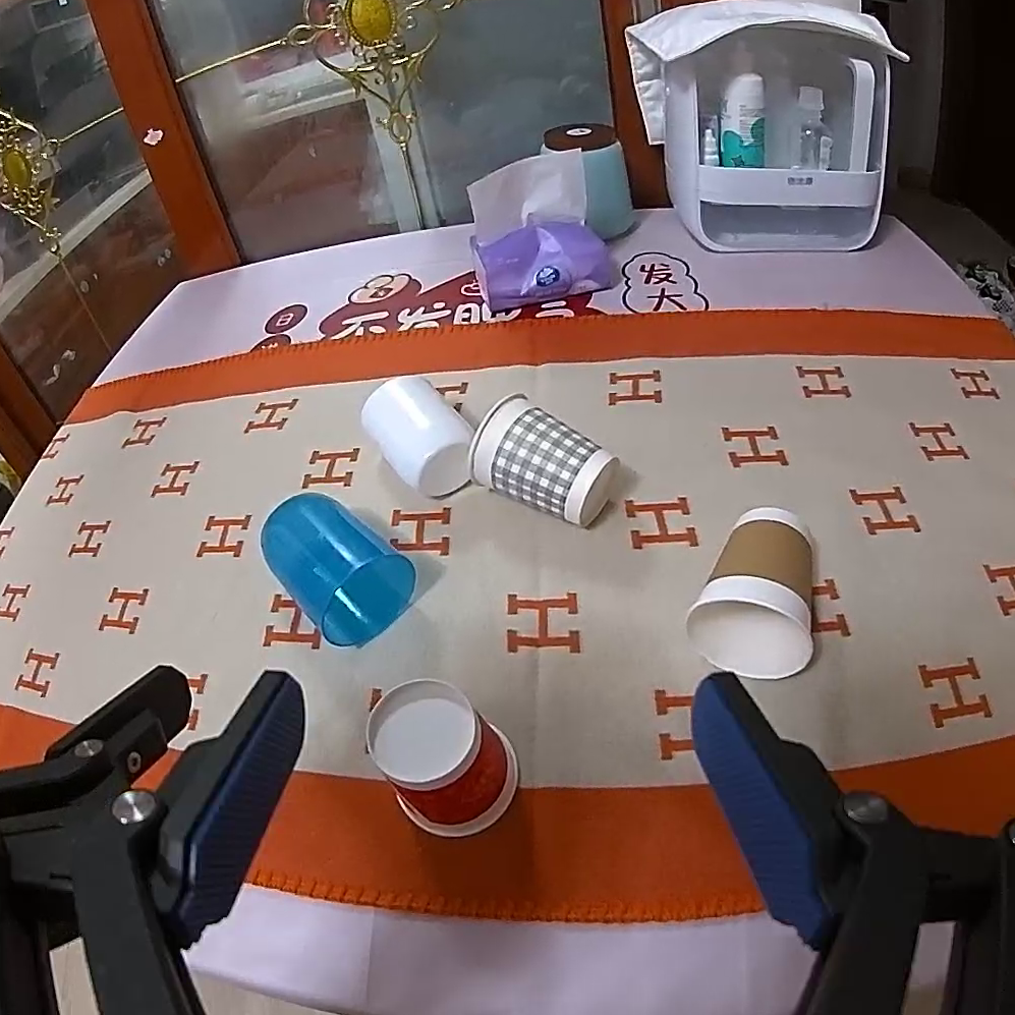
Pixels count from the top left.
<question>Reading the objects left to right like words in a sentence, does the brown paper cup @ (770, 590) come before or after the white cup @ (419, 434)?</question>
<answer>after</answer>
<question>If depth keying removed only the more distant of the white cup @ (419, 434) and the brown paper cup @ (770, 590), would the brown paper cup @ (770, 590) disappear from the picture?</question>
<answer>no</answer>
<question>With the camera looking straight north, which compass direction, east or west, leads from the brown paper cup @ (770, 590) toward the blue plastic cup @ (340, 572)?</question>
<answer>west</answer>
